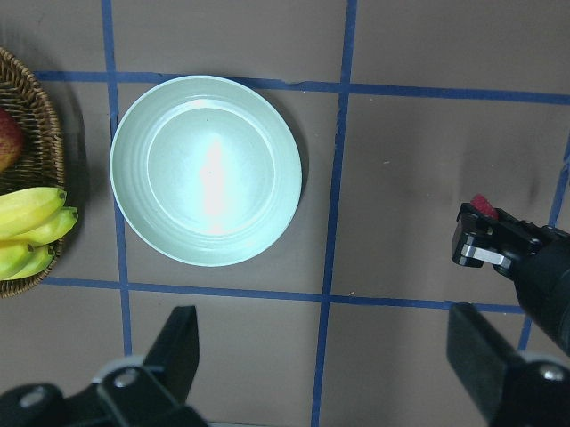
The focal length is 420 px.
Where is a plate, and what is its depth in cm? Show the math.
Location: (205, 165)
Opposite edges: (111, 157), (300, 184)
Size in the image = sqrt((300 - 111)^2 + (184 - 157)^2) = 191 px
Physical size ≈ 19.7 cm
Depth = focal length * physical size / size in the image = 420 * 19.7 / 191 = 43.3 cm
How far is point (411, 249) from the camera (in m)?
0.471
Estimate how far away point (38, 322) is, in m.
0.515
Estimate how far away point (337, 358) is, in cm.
51.5
